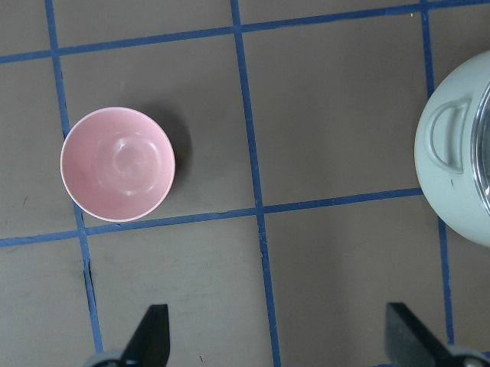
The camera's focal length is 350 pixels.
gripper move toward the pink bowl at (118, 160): 7.1 in left; 2.3 in up; 12.2 in forward
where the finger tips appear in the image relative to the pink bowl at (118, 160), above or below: below
